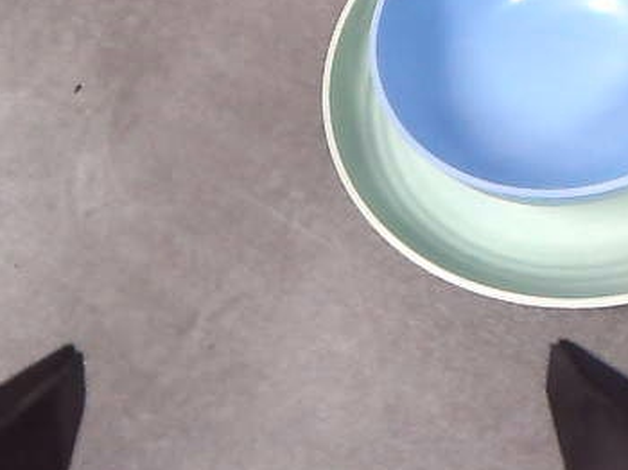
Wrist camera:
[request] Determine if the blue bowl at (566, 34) is positioned left of the end effector.
[1] No [2] Yes
[reply] 1
[request] How far away does the blue bowl sit from the point where this was shot?
[1] 23.6 cm [2] 35.6 cm
[reply] 2
